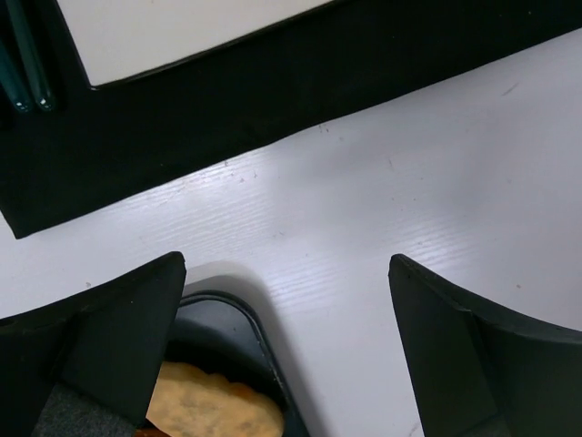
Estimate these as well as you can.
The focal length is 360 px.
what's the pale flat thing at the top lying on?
a black cloth
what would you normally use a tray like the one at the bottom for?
it's for holding or carrying things like food.
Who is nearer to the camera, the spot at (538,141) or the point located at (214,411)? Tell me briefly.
That would be the spot at (538,141).
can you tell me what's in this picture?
it's a gripper's view looking down at a white tabletop, with a black tray holding some golden-brown food at the bottom and a black cloth with a pale flat item and dark green sticks on it at the top.
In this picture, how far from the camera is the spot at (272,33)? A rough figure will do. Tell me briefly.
It's roughly 8 inches from the lens.
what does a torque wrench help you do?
it lets you tighten a bolt to a set amount of torque.
